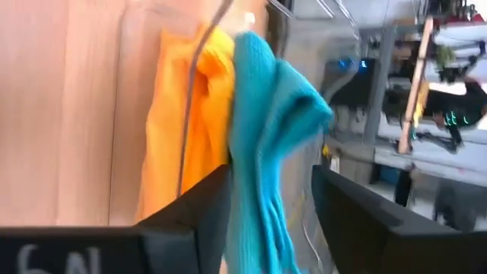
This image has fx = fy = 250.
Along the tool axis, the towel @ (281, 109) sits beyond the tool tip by 2.3 cm.
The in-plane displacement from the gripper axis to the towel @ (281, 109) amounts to 0.8 cm to the right and 2.6 cm up.
